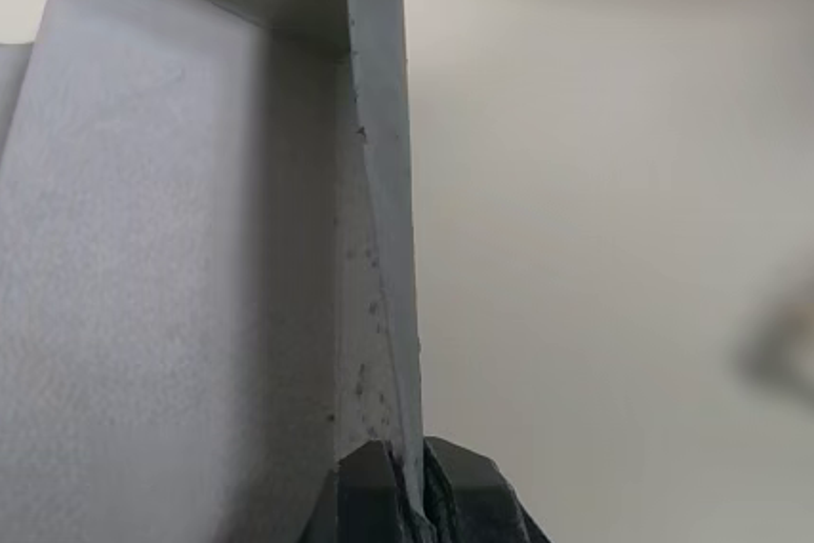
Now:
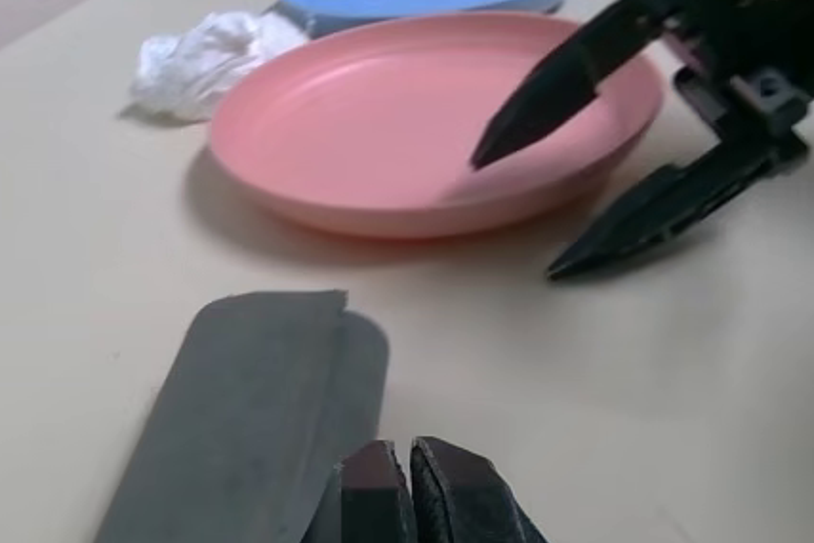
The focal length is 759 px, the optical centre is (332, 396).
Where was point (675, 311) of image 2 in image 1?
out of view
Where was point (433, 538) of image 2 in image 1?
on the gripper
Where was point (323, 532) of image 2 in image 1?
on the gripper
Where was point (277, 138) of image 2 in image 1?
out of view
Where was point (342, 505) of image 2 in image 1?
on the gripper
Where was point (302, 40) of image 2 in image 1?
out of view
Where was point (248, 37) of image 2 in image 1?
out of view
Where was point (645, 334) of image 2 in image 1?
out of view
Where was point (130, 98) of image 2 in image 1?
out of view
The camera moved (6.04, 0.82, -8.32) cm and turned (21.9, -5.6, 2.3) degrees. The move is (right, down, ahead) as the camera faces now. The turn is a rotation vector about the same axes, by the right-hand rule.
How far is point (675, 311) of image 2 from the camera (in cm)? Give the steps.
Same point in image 1: out of view, so can't triangulate
Depth by eye ≈ 23.1 cm
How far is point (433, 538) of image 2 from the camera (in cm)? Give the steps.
Same point in image 1: it moves with the camera, so can't triangulate
Depth by eye ≈ 7.3 cm
